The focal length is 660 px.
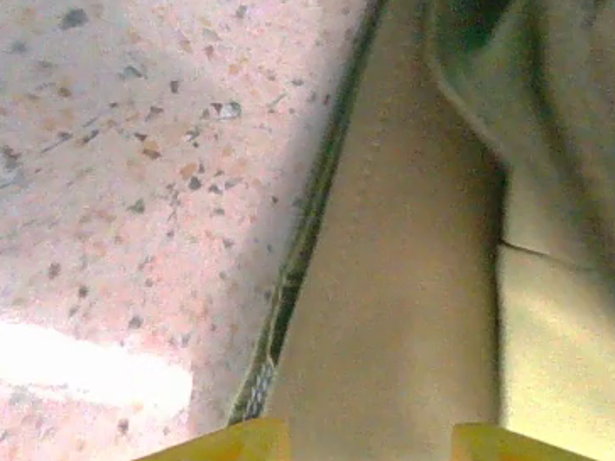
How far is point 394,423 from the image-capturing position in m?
0.163

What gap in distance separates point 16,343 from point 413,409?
0.091 metres

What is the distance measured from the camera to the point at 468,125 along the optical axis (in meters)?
0.146

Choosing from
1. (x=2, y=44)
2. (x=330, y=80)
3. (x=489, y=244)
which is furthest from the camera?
(x=489, y=244)

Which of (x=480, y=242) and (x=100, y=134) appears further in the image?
(x=480, y=242)

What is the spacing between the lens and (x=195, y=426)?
15.7 cm

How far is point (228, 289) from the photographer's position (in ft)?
0.479

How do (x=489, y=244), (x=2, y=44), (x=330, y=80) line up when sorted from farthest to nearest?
1. (x=489, y=244)
2. (x=330, y=80)
3. (x=2, y=44)

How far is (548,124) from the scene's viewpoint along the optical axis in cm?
13.7

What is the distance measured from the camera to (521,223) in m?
0.149

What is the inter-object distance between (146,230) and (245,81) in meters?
0.036

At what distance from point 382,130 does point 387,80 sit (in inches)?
0.43

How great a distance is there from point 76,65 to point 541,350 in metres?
0.117

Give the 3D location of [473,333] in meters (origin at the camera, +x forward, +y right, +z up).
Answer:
(0.161, 0.041, -0.025)

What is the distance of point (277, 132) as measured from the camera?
136mm

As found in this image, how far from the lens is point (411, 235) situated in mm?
151

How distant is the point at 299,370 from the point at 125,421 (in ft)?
0.131

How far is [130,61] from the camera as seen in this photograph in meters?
0.120

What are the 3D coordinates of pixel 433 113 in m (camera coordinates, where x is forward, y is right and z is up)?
(0.143, 0.028, 0.026)

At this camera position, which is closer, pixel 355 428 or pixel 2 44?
pixel 2 44

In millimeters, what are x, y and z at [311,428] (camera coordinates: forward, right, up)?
(160, 1, -47)

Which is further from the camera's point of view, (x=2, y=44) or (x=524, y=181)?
(x=524, y=181)

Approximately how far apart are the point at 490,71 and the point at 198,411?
10.1 centimetres
